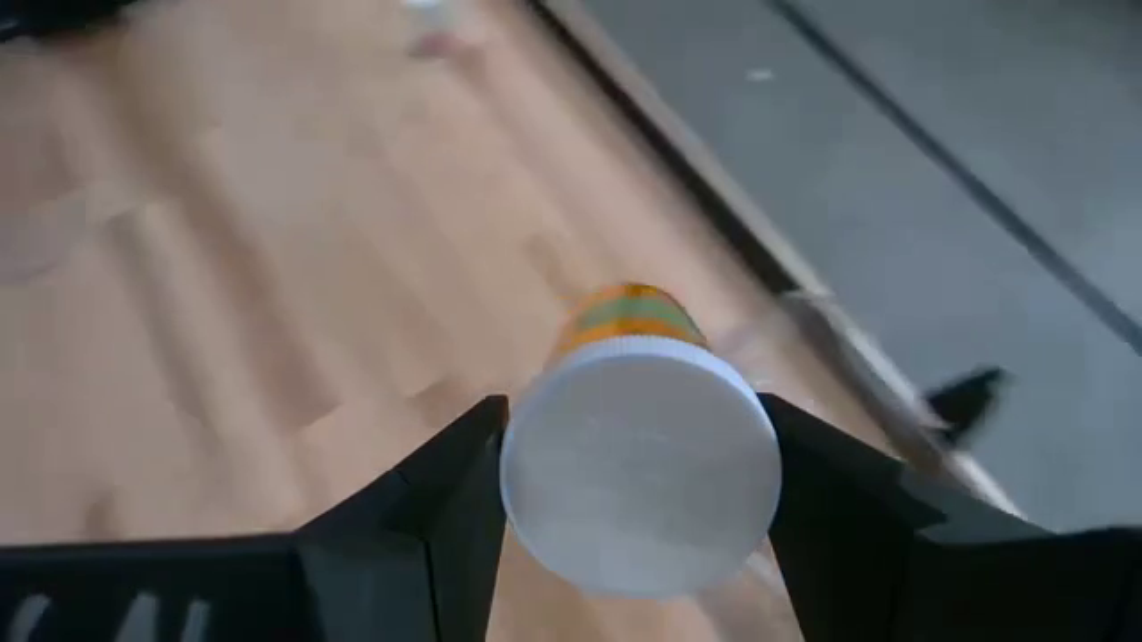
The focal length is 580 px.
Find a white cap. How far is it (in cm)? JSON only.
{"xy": [639, 460], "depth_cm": 9.0}
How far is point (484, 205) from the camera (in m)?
0.479
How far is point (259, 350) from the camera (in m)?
0.412
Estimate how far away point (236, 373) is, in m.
0.403
